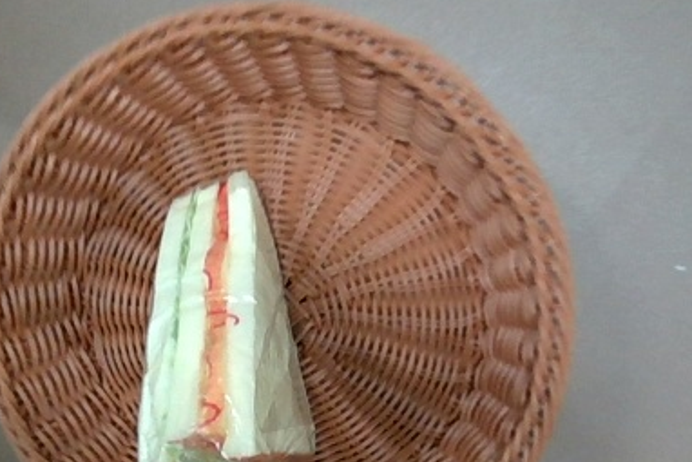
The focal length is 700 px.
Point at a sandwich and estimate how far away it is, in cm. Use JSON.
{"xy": [220, 337], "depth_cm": 29.5}
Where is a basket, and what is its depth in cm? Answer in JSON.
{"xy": [468, 252], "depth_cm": 35.8}
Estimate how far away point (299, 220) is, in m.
0.359
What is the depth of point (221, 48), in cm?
32.3
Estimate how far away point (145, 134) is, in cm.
36.2
